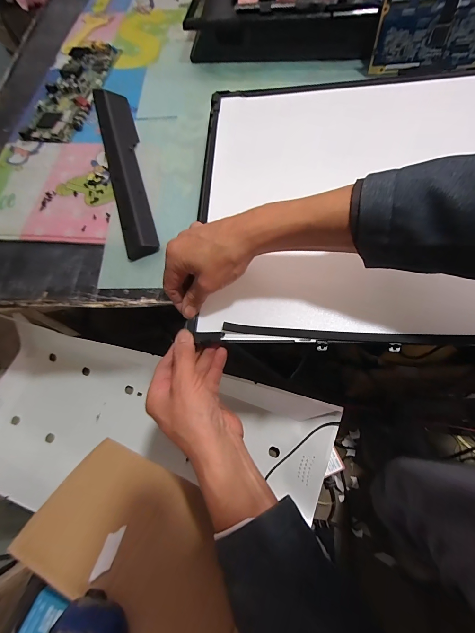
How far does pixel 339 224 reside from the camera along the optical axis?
24.7 cm

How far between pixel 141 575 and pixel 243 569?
0.118 meters

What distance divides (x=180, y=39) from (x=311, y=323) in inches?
27.28

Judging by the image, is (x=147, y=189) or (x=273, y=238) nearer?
(x=273, y=238)

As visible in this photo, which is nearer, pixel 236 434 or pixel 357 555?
pixel 236 434

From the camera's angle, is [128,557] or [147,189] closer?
[128,557]

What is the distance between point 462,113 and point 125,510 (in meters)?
0.738

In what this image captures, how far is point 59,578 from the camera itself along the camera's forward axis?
27.8cm

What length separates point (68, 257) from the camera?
0.436 m

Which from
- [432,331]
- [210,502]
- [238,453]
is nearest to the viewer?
[210,502]

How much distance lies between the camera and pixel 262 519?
0.239m

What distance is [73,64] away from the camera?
59.7cm

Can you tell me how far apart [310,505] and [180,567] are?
0.297 metres

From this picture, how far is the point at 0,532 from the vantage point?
453 mm

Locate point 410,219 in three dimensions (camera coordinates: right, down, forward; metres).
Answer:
(0.130, -0.073, 0.222)

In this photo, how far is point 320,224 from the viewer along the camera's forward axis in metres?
0.250

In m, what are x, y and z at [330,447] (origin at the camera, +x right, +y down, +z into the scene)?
(0.169, 0.237, 0.533)

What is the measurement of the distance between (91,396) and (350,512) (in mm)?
563

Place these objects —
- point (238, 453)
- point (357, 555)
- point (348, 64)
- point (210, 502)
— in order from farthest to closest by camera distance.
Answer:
point (348, 64)
point (357, 555)
point (238, 453)
point (210, 502)

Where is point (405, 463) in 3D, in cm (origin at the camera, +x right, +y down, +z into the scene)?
(21.4, 18.7, 37.5)

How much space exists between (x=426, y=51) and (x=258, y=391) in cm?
64.1

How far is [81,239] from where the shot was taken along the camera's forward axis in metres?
0.443

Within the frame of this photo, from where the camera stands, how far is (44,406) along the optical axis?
0.647m
